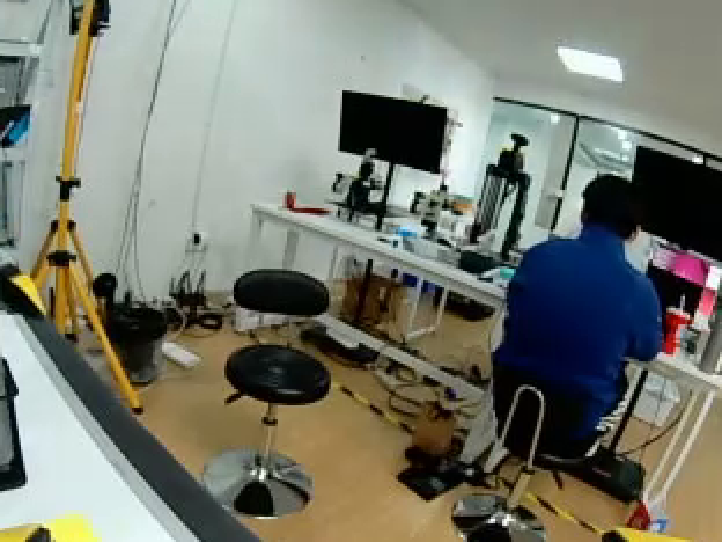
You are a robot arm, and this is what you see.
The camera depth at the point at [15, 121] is 157 cm.
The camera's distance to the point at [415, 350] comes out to 310 cm.
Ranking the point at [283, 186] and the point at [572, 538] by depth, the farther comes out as the point at [283, 186].
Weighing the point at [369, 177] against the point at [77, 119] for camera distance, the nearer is the point at [77, 119].
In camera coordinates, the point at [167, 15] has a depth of 239 cm.
